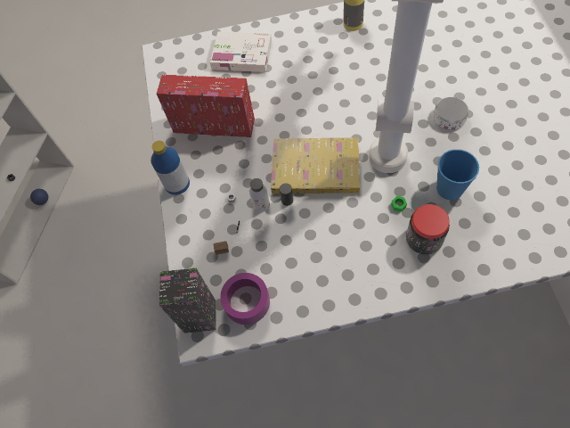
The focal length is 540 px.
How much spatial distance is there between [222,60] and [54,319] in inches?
51.20

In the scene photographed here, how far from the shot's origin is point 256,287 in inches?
48.87

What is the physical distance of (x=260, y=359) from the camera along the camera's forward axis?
203.4cm

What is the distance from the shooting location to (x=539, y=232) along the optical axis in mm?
1256

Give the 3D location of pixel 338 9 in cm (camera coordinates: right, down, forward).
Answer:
(16.2, -61.5, 163.4)

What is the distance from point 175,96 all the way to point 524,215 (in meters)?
0.880

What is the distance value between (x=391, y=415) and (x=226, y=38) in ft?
4.509

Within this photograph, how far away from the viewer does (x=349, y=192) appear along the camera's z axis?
1337mm

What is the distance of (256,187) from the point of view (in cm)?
125.1

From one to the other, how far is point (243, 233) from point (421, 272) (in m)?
0.428

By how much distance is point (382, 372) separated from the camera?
1979mm

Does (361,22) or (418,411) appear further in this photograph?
(418,411)

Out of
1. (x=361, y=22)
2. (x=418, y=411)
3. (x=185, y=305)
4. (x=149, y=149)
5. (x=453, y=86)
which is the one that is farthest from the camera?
(x=149, y=149)

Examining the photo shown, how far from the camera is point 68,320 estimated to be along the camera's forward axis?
2.165 metres

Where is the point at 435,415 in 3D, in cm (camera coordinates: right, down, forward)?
(52.8, 70.5, 189.7)

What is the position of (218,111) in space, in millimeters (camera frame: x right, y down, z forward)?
(-166, -257, 1356)

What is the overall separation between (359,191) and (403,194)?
109mm

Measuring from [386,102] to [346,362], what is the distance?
1159 mm

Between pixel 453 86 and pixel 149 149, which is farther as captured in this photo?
pixel 149 149

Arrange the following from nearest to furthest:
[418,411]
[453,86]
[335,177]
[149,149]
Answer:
[335,177] → [453,86] → [418,411] → [149,149]

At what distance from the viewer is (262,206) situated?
1312 millimetres

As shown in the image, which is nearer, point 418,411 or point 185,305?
point 185,305

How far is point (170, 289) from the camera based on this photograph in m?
1.048
